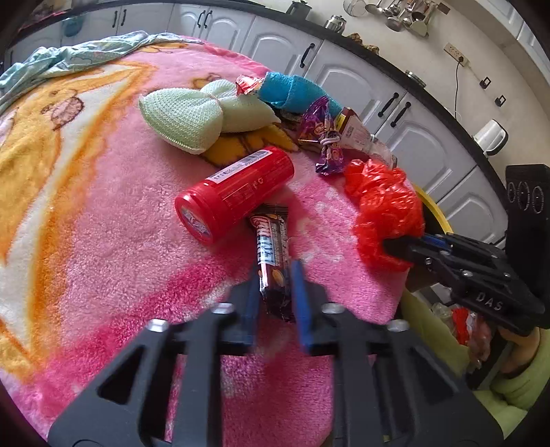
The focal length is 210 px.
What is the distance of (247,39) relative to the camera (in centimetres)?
77.4

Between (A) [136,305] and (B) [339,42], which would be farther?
(B) [339,42]

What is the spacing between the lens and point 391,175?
0.16 metres

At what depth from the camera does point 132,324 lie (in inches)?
3.08

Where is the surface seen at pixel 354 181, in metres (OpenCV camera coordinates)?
(0.075, -0.035, 0.190)

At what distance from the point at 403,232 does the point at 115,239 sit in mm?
189

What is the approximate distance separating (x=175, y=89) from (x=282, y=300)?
0.18 meters

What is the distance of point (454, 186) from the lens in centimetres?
61.8

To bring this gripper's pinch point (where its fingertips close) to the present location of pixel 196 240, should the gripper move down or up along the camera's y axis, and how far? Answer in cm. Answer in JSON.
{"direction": "up", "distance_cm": 2.2}

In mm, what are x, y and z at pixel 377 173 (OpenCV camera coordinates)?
(87, -38, 161)

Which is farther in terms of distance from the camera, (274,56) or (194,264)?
(274,56)

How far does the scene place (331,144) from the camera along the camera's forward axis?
0.20 m

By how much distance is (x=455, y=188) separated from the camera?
0.62 meters

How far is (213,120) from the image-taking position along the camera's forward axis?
144 mm

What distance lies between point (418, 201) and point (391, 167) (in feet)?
0.51

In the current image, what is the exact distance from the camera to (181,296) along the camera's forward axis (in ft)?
0.32

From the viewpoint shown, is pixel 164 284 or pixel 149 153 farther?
pixel 149 153

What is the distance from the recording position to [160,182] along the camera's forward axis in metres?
0.13

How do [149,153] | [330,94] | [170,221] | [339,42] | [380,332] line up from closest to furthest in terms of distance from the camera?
[380,332], [170,221], [149,153], [339,42], [330,94]

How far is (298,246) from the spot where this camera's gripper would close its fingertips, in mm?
29

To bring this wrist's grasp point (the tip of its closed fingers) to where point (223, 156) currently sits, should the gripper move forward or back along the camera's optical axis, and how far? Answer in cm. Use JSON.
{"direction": "forward", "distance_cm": 4.1}

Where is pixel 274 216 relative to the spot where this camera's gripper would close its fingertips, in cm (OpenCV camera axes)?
(0.0, -3.6, 1.2)

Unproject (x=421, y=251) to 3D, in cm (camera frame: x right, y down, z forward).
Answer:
(10.3, 2.3, 12.1)

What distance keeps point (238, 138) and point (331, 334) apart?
0.18 meters

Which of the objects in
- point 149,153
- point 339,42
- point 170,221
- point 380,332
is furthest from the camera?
point 339,42

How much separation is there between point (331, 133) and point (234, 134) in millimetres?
98
